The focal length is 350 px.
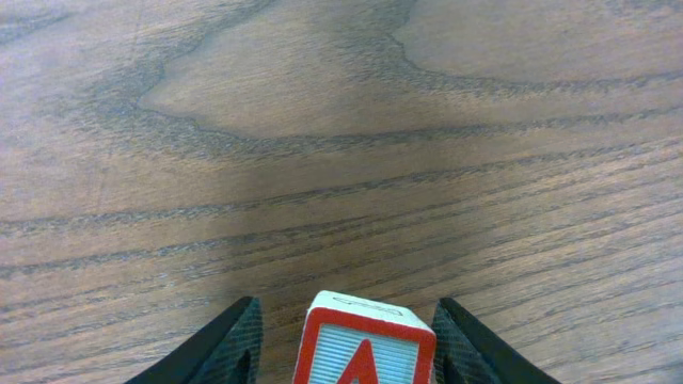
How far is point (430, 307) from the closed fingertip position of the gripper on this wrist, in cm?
3.2

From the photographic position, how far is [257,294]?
111 millimetres

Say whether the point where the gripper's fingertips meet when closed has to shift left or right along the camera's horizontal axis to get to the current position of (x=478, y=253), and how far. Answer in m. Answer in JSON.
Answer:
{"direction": "right", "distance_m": 0.045}

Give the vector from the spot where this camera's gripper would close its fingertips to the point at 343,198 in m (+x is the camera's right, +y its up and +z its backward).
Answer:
(0.000, 0.031, -0.021)

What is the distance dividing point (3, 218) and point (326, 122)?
0.366 ft

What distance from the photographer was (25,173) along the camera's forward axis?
117 mm

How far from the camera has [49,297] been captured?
0.360 ft

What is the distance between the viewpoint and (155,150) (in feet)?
0.39

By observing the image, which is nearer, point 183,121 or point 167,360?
point 167,360

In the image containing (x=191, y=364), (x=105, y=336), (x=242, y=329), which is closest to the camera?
(x=191, y=364)

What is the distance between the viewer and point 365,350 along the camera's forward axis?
0.08m

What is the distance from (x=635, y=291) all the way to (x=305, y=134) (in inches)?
4.74

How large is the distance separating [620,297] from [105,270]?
168mm

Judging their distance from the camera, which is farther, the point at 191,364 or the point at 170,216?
the point at 170,216

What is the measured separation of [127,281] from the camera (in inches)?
4.36

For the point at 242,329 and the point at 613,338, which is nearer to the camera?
the point at 242,329

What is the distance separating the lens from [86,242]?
0.11 metres

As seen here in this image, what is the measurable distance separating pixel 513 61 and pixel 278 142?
90mm

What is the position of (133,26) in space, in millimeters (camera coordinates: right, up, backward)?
(-78, 61, -126)

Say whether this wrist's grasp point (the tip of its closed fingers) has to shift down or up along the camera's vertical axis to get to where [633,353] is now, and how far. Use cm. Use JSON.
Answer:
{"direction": "down", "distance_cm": 1.7}

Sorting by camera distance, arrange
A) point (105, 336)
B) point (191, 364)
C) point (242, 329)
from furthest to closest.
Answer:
point (105, 336), point (242, 329), point (191, 364)

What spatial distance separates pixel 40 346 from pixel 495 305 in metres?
0.14

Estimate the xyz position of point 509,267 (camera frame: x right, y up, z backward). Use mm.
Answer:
(54, -25, -113)

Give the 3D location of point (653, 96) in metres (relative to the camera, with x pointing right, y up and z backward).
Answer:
(0.111, 0.034, -0.124)

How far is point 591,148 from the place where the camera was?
12.0 centimetres

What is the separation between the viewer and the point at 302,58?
125 mm

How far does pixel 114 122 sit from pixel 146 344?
0.07 m
